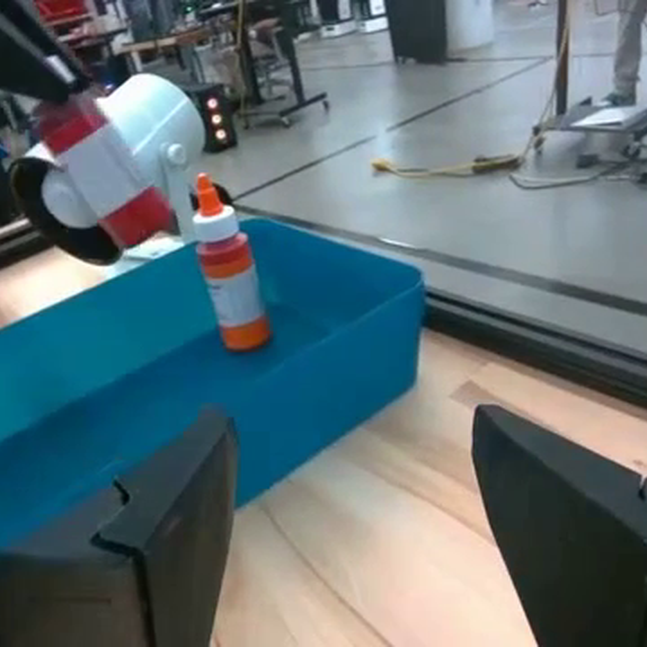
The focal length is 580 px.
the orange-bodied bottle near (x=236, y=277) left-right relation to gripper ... Left.
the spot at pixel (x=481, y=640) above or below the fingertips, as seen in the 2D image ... Below.
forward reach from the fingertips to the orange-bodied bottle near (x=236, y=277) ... 271 mm.
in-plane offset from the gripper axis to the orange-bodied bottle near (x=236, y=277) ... 53 mm left and 48 mm down.
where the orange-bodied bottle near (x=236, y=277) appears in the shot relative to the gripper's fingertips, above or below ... Above.
